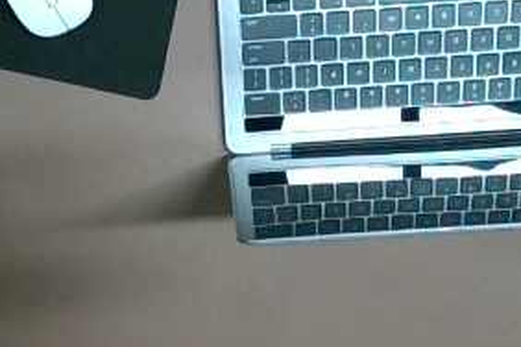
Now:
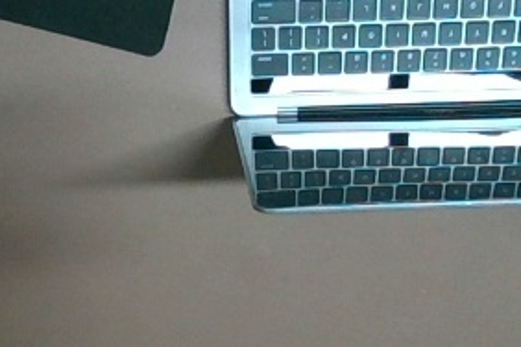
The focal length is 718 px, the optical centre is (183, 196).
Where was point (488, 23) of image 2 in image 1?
[472, 56]
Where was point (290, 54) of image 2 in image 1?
[282, 93]
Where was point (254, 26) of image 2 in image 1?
[245, 68]
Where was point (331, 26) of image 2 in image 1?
[319, 65]
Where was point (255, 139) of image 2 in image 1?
[251, 176]
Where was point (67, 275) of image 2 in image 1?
[74, 314]
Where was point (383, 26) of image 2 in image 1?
[370, 63]
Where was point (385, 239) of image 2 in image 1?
[384, 269]
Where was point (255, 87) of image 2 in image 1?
[251, 126]
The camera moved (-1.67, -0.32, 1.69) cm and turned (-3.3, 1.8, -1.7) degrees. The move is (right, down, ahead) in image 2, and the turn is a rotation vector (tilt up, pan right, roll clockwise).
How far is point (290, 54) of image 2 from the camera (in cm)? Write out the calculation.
Same point in image 1: (282, 93)
Lens distortion: small
With the camera's turn undone = (282, 93) rotated by (3.3, -1.8, 1.7) degrees = (264, 54)
Parallax in x = 264 − 290 = -26 px
Pixels from centre = 264 − 183 = 81 px
Depth = (focal length × move right − pixels from centre × move ahead) ÷ parallax = (718 × (-1.67) − 81 × 1.69) ÷ (-26) = (-1199.06 − 136.89) ÷ (-26) = -1335.95 ÷ (-26) = 51.4 cm
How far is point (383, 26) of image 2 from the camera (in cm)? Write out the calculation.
Same point in image 1: (370, 63)
Lens distortion: small
With the camera's turn undone = (370, 63) rotated by (3.3, -1.8, 1.7) degrees = (353, 26)
Parallax in x = 353 − 383 = -30 px
Pixels from centre = 353 − 183 = 170 px
Depth = (focal length × move right − pixels from centre × move ahead) ÷ parallax = (718 × (-1.67) − 170 × 1.69) ÷ (-30) = (-1199.06 − 287.3) ÷ (-30) = -1486.36 ÷ (-30) = 49.5 cm
